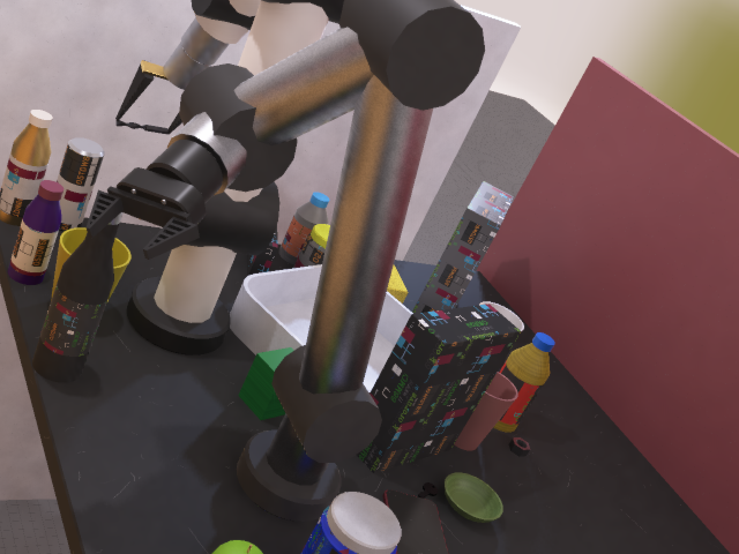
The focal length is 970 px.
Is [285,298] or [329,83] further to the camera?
[285,298]

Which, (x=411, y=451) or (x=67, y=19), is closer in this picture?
(x=411, y=451)

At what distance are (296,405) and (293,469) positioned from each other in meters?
0.085

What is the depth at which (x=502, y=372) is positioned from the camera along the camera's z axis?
4.724 ft

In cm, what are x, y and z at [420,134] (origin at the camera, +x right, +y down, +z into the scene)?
(4.6, -12.9, 88.1)

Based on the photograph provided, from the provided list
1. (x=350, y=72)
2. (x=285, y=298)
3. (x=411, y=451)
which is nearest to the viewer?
(x=350, y=72)

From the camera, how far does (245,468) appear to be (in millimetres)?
1100

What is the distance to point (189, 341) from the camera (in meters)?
1.266

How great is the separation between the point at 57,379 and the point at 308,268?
1.564ft

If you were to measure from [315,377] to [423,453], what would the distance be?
12.73 inches

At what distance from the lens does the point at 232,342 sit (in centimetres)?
135.4

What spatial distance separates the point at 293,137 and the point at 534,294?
0.960 meters

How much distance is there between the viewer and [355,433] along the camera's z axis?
1.062 metres

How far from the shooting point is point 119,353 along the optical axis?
122.2 centimetres

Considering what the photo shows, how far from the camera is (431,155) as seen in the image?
2.034 m

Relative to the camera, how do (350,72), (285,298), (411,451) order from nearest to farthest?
(350,72), (411,451), (285,298)

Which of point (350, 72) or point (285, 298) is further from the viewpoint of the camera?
point (285, 298)

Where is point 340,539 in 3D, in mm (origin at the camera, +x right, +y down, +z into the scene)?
(-28, 253, 934)

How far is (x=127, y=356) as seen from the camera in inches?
48.24

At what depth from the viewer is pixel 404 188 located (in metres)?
0.908

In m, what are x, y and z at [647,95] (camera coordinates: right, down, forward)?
(0.463, -0.304, 1.643)

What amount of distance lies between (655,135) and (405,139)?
87.4 centimetres

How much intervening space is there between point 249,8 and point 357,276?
0.508 meters
